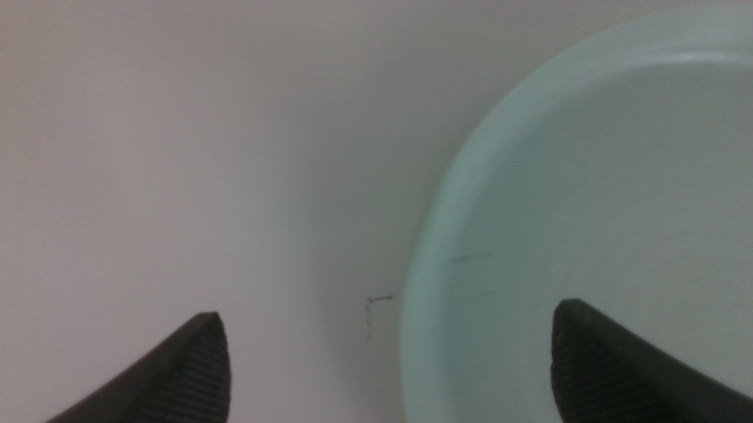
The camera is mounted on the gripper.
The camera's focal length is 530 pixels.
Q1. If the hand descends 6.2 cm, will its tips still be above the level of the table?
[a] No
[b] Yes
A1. a

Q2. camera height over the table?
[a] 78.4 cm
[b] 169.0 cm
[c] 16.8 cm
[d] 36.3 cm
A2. c

